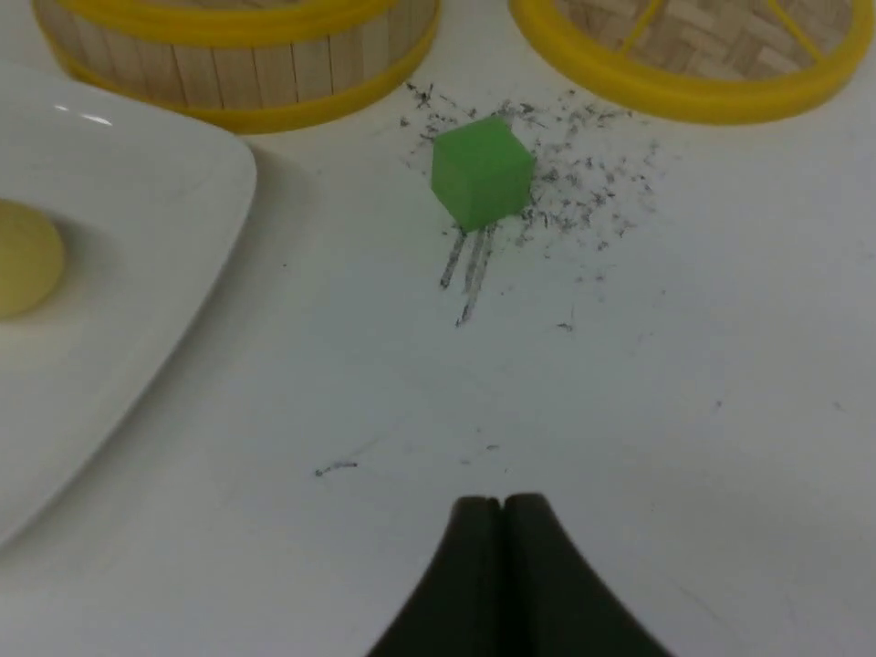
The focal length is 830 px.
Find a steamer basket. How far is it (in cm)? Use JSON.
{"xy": [258, 65], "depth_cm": 39.0}
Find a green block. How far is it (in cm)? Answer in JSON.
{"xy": [481, 161], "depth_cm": 37.7}
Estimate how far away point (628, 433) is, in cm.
34.6
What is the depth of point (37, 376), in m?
0.327
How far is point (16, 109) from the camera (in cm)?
39.7
